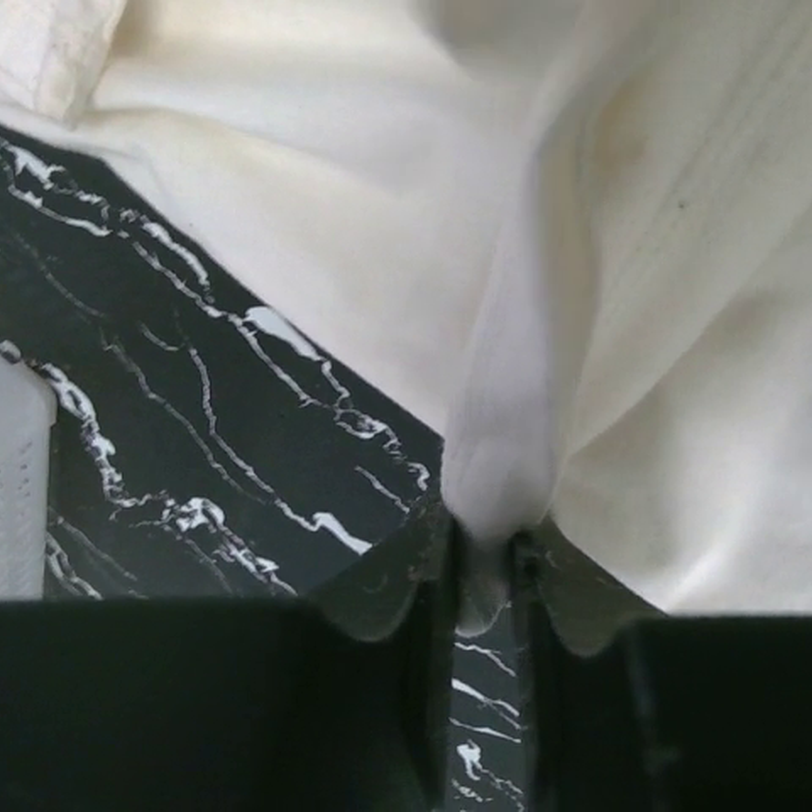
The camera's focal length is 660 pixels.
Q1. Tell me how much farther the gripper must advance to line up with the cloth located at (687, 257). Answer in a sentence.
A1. For the fingertips to be even with the cloth located at (687, 257), the arm must advance 2.5 cm.

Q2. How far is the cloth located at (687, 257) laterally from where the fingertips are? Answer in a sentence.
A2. The TCP must translate sideways to align with the cloth located at (687, 257), by 3.9 cm to the right.

